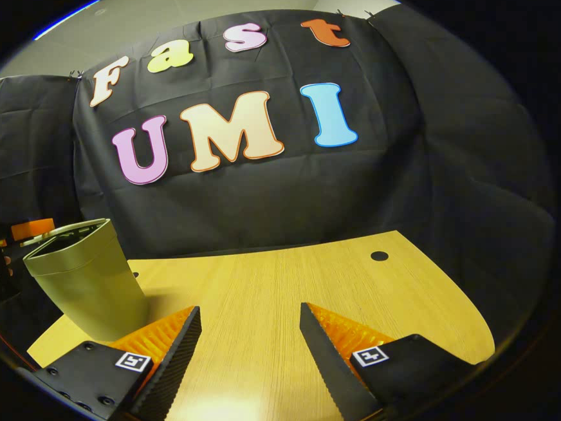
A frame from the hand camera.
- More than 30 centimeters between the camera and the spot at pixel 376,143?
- yes
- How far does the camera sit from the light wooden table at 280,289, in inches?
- Estimated at 19.2 inches.
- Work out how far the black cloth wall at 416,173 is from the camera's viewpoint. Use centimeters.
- I'd estimate 74.5 centimeters.
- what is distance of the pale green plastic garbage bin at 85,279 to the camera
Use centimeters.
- That's 22.3 centimeters.
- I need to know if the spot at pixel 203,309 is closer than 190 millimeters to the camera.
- no
